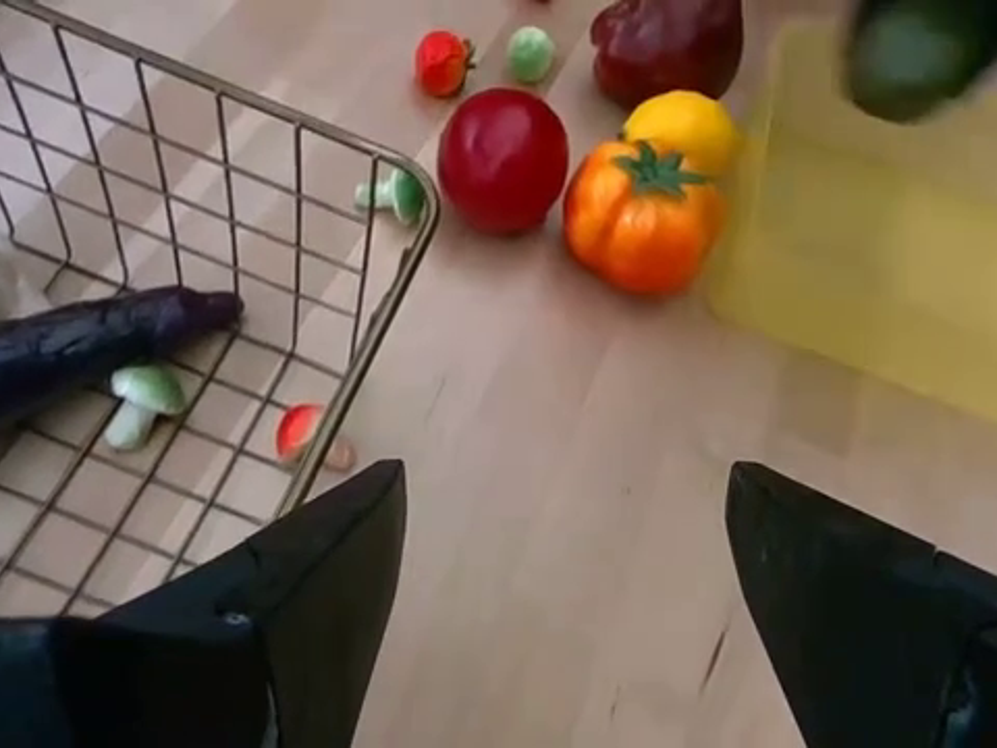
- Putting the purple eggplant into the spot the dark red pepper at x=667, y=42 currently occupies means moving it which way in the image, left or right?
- right
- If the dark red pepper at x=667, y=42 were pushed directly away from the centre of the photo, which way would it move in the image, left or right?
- right
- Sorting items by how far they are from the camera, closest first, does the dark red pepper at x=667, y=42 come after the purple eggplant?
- yes
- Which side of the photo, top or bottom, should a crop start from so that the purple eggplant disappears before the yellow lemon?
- bottom
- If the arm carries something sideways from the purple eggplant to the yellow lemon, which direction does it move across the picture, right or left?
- right
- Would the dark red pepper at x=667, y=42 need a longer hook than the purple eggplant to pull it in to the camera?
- yes
